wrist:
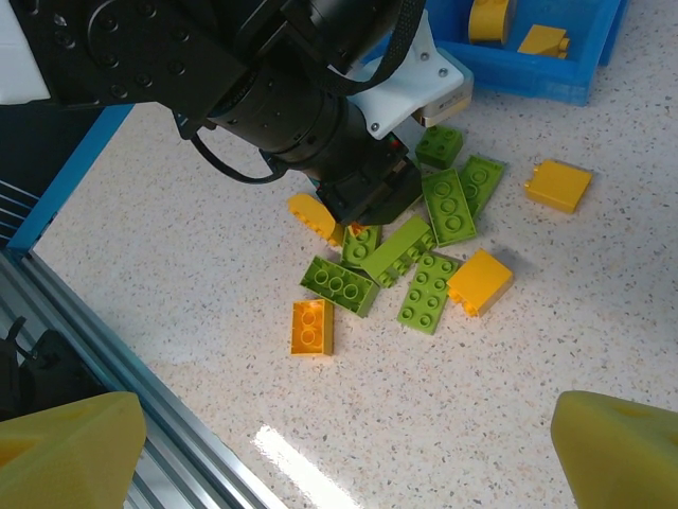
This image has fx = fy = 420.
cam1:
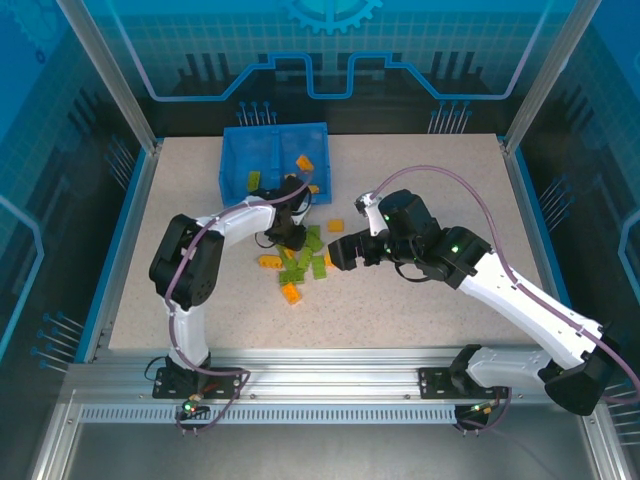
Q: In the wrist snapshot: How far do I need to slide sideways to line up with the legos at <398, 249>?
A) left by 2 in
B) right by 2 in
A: B
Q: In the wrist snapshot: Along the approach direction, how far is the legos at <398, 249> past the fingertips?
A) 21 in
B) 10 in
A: B
